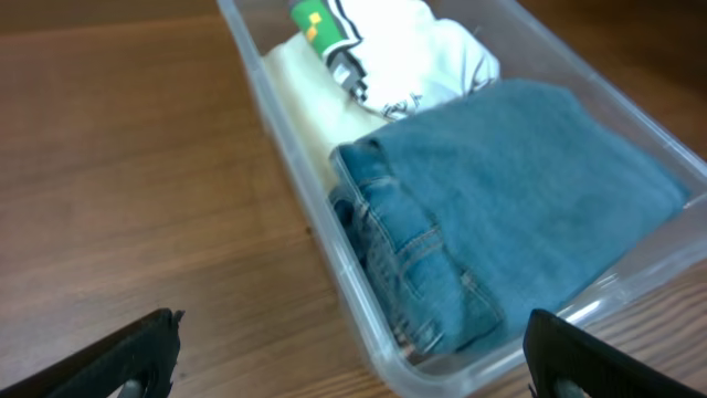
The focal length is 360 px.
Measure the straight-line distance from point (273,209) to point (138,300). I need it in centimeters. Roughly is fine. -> Best guess: 14 centimeters.
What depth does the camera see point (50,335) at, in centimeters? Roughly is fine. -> Close to 27 centimeters.
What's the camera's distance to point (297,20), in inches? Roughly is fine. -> Estimated at 13 inches.
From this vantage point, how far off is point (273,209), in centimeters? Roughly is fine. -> That's 35 centimeters.
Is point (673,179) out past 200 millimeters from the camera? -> Yes.
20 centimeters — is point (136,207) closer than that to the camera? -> No.
